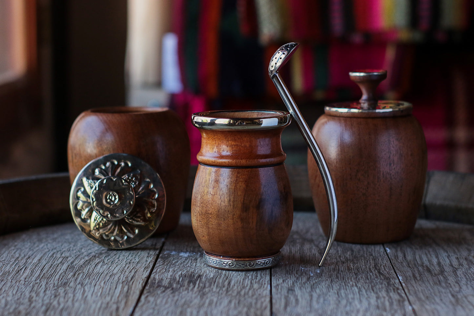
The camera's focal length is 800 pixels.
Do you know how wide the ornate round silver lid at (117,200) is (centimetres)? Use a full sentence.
A grasp on the ornate round silver lid at (117,200) requires a jaw opening of about 7.2 centimeters.
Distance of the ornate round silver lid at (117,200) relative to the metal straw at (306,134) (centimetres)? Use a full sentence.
The estimated distance from the ornate round silver lid at (117,200) to the metal straw at (306,134) is 14.8 centimeters.
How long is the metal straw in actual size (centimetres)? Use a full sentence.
A ruler laid along the metal straw would read about 15.7 centimeters.
